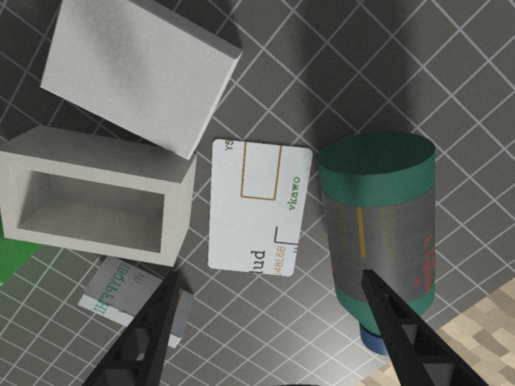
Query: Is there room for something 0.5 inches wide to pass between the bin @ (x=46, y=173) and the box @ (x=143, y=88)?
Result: no
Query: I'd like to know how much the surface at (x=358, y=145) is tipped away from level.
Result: about 90 deg
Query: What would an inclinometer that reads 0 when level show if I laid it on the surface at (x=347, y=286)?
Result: about 52 deg
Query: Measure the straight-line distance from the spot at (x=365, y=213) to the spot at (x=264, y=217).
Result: about 2.9 inches
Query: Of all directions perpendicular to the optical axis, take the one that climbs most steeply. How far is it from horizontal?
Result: about 27 deg
